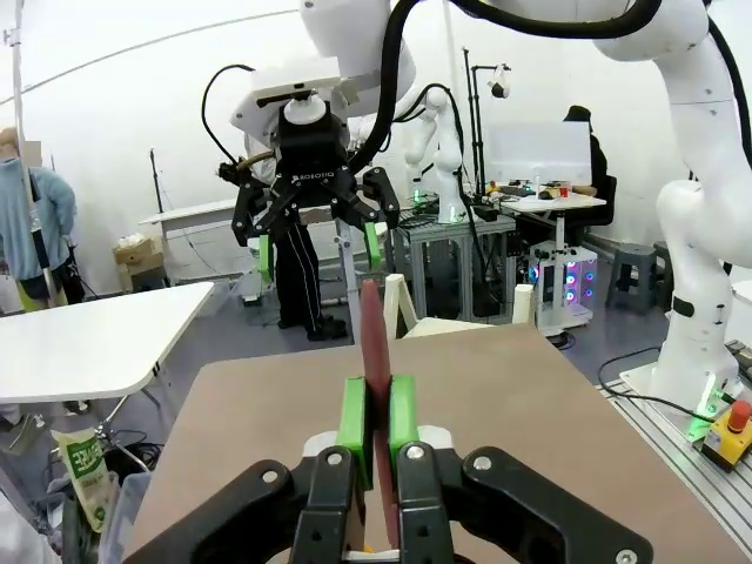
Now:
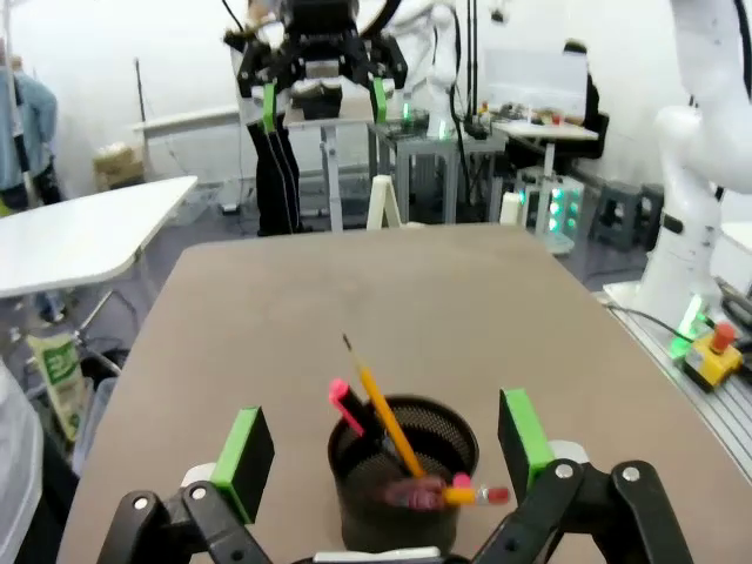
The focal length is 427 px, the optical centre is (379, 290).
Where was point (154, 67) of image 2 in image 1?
[169, 156]
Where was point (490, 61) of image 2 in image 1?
[494, 139]
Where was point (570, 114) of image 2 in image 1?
[577, 184]
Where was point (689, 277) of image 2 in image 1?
[703, 357]
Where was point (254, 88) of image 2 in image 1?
[249, 239]
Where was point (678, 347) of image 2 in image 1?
[696, 429]
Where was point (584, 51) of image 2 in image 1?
[587, 117]
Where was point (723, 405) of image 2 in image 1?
[743, 481]
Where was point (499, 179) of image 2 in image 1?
[513, 258]
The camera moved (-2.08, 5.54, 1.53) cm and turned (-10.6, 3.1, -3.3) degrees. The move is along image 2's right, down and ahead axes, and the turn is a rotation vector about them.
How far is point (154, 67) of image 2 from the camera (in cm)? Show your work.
In image 1: (169, 156)
Lens distortion: too large to triangulate
Estimated depth ≈ 317.8 cm
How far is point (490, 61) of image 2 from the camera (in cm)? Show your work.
In image 1: (494, 139)
Lens distortion: too large to triangulate
Estimated depth ≈ 229.1 cm
